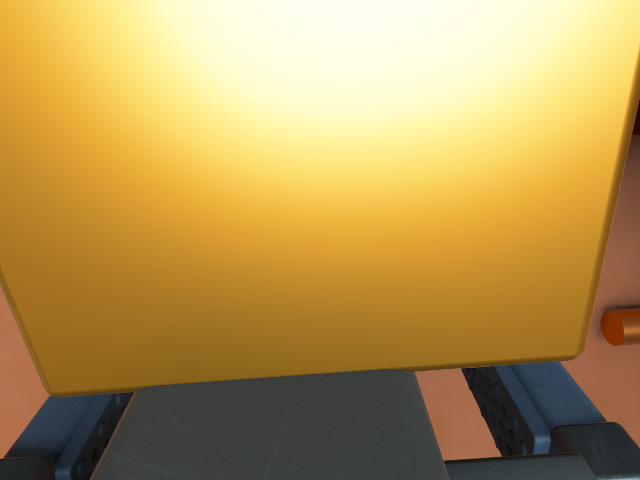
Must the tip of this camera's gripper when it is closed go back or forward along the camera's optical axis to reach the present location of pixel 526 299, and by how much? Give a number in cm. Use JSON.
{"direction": "back", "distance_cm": 12.6}

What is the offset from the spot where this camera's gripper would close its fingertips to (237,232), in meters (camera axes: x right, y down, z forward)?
(-0.003, -0.005, -0.130)

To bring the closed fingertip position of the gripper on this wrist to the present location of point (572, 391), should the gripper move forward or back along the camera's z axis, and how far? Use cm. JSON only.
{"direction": "back", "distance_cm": 8.7}

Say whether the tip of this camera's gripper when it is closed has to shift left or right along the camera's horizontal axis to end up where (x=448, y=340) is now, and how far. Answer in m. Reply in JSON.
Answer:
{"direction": "right", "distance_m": 0.018}

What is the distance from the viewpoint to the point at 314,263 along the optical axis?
0.040m

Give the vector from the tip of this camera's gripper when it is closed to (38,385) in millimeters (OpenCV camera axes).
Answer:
(-133, 67, 40)

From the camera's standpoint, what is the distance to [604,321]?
0.198 meters

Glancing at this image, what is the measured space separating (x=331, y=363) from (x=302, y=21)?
0.106 feet

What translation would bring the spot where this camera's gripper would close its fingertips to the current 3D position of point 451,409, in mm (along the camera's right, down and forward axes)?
(73, 84, 52)

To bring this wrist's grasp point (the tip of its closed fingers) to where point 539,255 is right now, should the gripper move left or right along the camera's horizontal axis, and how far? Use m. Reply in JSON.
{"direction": "right", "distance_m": 0.026}

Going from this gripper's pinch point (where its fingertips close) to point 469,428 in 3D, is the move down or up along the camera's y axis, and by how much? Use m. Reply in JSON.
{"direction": "down", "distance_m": 0.096}

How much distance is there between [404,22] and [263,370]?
0.035 metres

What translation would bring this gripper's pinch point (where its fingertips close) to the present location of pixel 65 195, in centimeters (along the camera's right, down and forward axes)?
(-1.7, -0.8, -13.1)

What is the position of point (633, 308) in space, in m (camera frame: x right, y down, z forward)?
(0.146, 0.032, 0.199)

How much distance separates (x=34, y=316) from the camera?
42 mm

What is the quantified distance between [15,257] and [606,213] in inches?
2.15

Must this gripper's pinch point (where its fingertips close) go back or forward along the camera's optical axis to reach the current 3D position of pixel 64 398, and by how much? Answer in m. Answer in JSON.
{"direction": "back", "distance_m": 0.079}

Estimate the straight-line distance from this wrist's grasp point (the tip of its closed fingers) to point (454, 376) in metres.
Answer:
0.106

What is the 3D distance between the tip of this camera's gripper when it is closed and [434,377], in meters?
0.100

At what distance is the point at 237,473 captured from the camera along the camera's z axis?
0.036m
